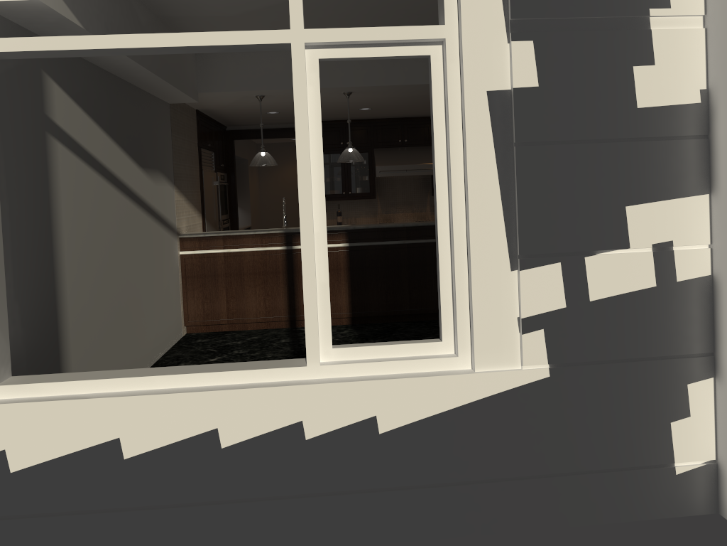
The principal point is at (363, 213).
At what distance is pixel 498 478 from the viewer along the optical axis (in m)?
3.03

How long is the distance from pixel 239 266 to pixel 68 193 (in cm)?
292

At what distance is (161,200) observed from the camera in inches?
243

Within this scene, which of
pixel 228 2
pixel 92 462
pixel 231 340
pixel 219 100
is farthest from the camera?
pixel 219 100

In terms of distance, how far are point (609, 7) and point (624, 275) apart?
128 cm

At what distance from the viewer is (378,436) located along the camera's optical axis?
2963 millimetres

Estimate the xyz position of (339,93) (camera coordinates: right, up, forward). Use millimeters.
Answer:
(-279, 1366, 7131)

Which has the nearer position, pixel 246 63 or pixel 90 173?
pixel 90 173

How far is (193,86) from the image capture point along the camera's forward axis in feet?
21.1

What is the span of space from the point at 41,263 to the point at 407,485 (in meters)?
2.40

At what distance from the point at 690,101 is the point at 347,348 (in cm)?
205

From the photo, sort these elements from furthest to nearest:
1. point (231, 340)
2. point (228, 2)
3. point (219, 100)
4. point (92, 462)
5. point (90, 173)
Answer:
point (219, 100)
point (231, 340)
point (228, 2)
point (90, 173)
point (92, 462)

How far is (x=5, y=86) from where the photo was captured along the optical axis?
3325 millimetres

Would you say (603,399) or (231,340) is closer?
(603,399)

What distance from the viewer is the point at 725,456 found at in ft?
10.0

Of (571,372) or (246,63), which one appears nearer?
(571,372)

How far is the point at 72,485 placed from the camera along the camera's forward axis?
2880mm

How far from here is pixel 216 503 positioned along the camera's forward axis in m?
2.93

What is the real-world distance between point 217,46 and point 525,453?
2.44m

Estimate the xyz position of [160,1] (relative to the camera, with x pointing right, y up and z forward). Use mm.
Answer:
(-1560, 1628, 4823)

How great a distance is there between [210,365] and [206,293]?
3835 millimetres

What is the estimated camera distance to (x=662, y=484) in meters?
3.09

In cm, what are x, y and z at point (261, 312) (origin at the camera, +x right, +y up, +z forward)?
(-111, -108, 685)
